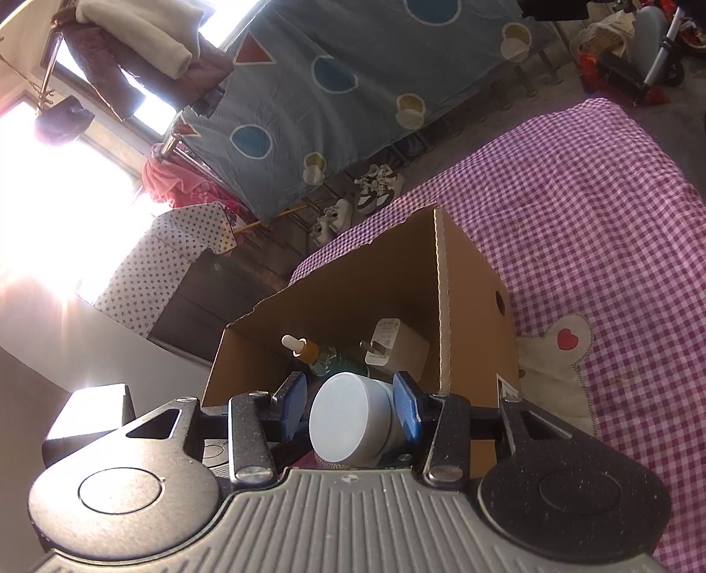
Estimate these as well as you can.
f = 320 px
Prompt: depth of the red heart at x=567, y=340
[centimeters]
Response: 19 cm

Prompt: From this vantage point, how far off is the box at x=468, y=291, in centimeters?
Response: 18 cm

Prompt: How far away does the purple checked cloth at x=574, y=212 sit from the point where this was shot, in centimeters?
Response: 23 cm

